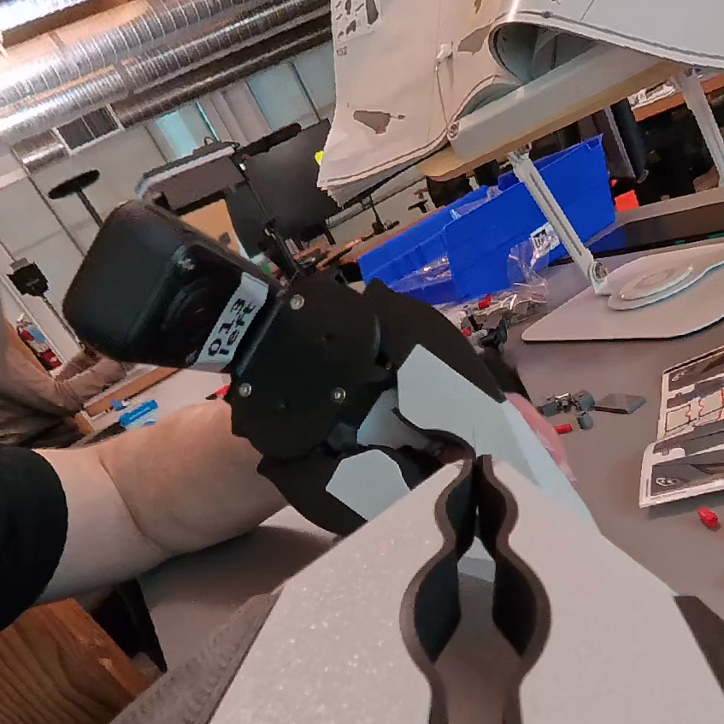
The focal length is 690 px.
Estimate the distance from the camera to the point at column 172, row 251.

Approximately 217 mm.

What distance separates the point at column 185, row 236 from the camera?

Approximately 218 mm.

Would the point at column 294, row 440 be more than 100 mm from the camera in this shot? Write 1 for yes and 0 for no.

1

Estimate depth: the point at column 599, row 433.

Approximately 389 mm.

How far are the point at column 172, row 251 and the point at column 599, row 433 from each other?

Approximately 267 mm.

